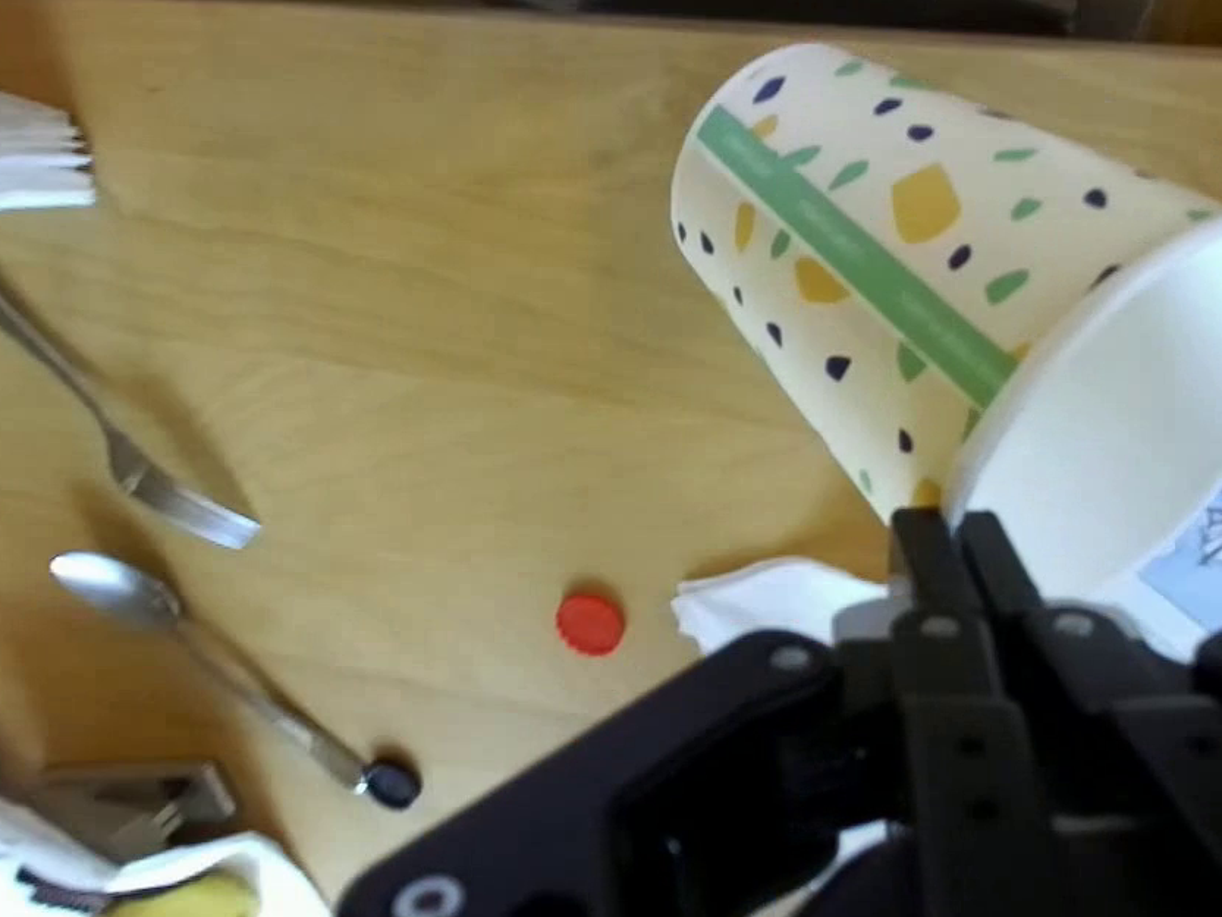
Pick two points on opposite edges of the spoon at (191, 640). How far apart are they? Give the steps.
Physical size ≈ 21.5 cm
Opposite edges: (68, 553), (414, 798)
Size in the image = √((414 - 68)² + (798 - 553)²) = 424 px
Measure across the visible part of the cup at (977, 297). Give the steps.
Physical size ≈ 6.8 cm
Opposite edges: (904, 504), (1038, 130)
Size in the image = √((1038 - 904)² + (504 - 130)²) = 397 px
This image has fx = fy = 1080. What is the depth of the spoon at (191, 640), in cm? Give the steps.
Depth = focal length × physical size / size in the image = 1080 × 21.5 / 424 = 54.8 cm
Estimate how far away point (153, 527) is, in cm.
54.6
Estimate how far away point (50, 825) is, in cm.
59.3
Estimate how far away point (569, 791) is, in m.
0.099
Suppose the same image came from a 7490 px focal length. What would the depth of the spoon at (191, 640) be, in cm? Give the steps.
Depth = focal length × physical size / size in the image = 7490 × 21.5 / 424 = 379.8 cm
